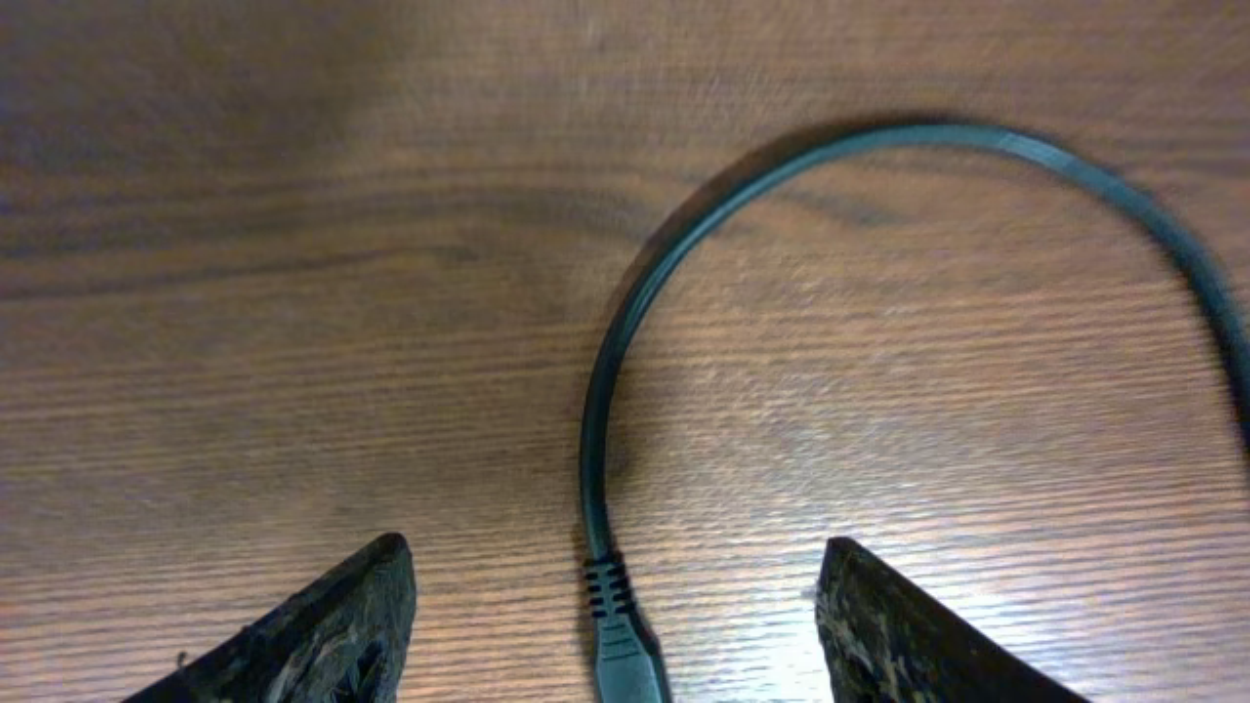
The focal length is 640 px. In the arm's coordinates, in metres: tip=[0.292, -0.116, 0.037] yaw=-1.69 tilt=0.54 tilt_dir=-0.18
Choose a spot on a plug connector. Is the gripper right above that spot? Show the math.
Plug connector: at (622, 661)
Where the gripper would land: (612, 530)
Offset right in the image: about 0.002 m
Offset up in the image: about -0.027 m
Image right, in the arm's axes = (cos(yaw), sin(yaw)) = (cos(-1.69), sin(-1.69)) = (-0.119, -0.993)
Image up, in the arm's axes = (-sin(yaw), cos(yaw)) = (0.993, -0.119)
Move = offset right * image right + offset up * image up = 0.002 * (-0.119, -0.993) + (-0.027) * (0.993, -0.119) = (-0.027, 0.001) m
Goal = tip + move = (0.292, -0.116) + (-0.027, 0.001) = (0.265, -0.115) m
Distance to move = sqrt((-0.027)^2 + 0.001^2) = 0.027 m
Lined up (within 0.02 m)? 0.027 >= 0.02, so no
